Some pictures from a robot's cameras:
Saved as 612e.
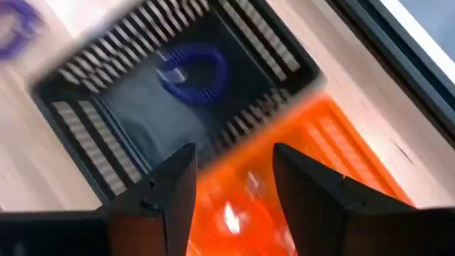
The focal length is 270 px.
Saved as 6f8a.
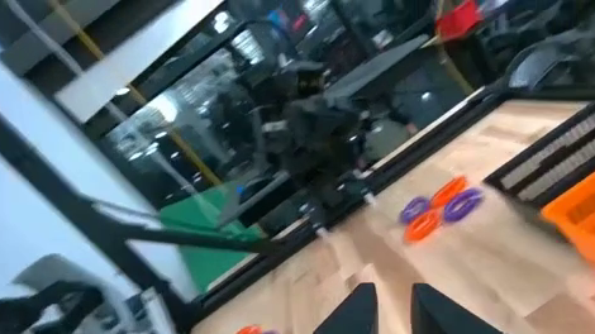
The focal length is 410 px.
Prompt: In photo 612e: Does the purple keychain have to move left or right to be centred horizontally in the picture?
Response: right

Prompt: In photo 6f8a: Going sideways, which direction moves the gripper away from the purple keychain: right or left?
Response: left

